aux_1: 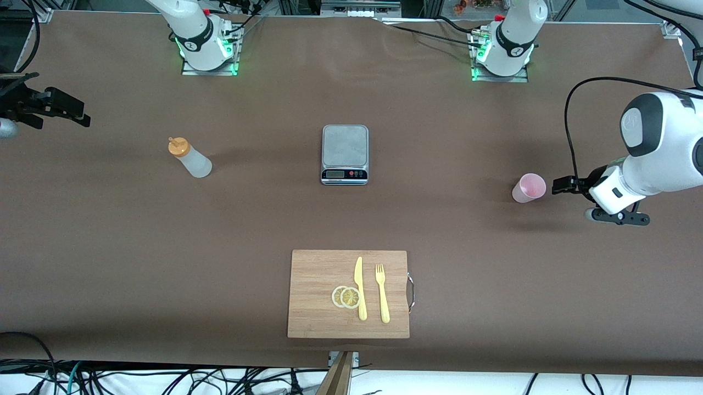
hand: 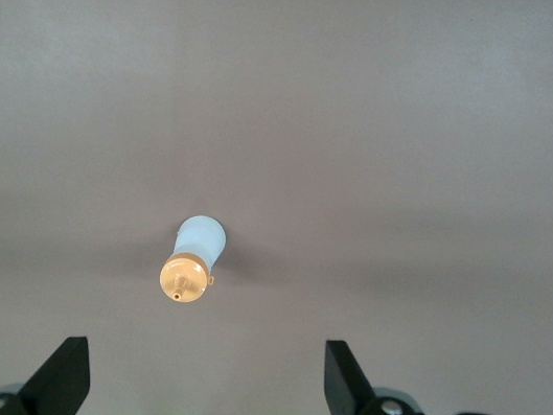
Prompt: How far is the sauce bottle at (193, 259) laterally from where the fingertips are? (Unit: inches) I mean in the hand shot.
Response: left 1.3

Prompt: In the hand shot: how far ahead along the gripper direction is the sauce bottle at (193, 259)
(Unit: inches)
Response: 11.1

